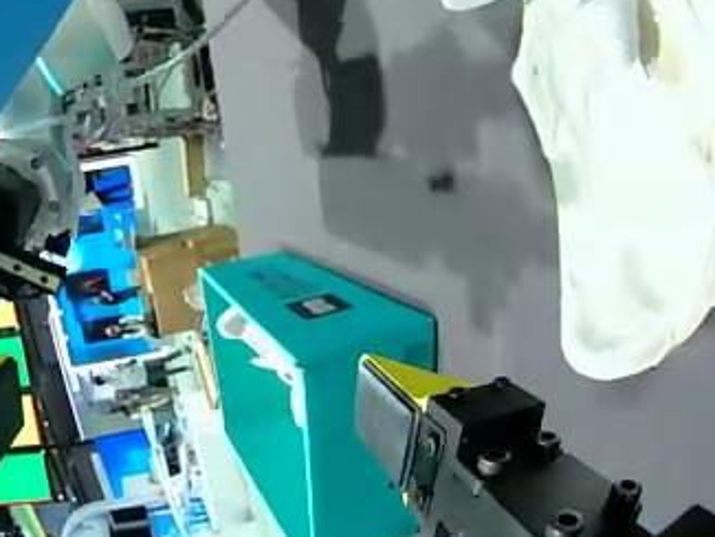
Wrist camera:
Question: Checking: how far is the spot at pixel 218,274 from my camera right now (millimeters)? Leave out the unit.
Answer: 617

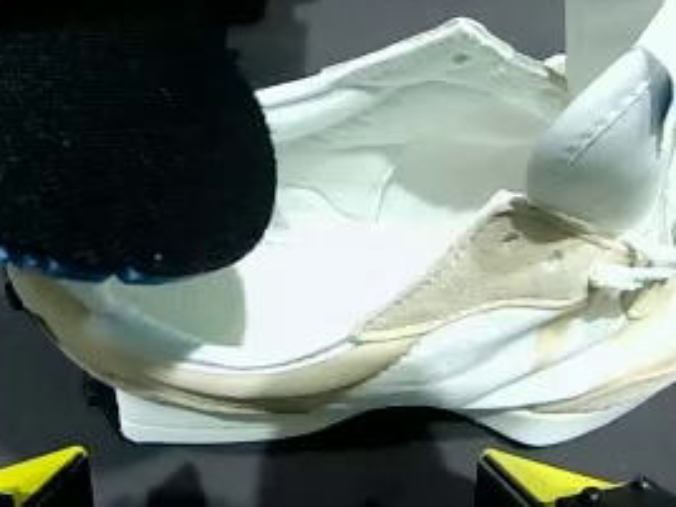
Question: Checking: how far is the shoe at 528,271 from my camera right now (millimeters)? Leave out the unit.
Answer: 117

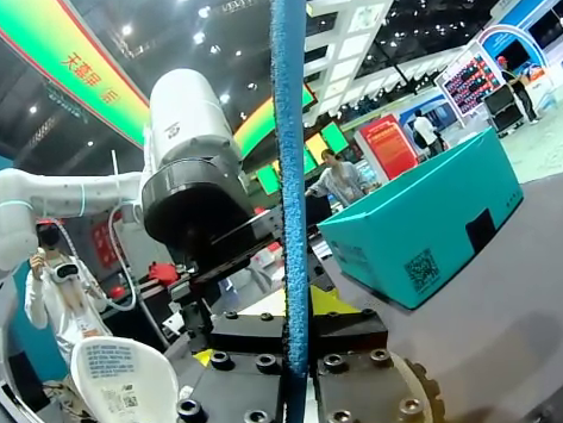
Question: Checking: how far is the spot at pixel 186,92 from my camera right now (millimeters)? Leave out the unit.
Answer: 269

